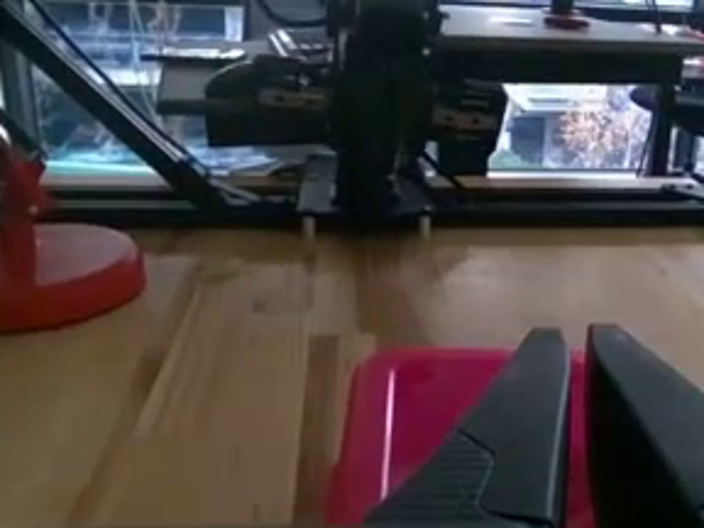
Find the depth of point [275, 284]. Answer in cm. 63.8 centimetres
Find the depth of point [553, 367]. Answer in cm. 8.7 centimetres
Find the depth of point [675, 355]. Answer in cm. 51.6 centimetres
Find the depth of point [651, 64]. Answer in cm. 112.5 centimetres
Find the depth of point [644, 438]. Answer in cm. 6.8 centimetres
Find the depth of point [561, 451]. Answer in cm. 6.8 centimetres
Distance of point [226, 30] from the lens (cm)? 298.2 centimetres
How far is point [275, 284] to point [675, 355] (cm)? 30.7 centimetres
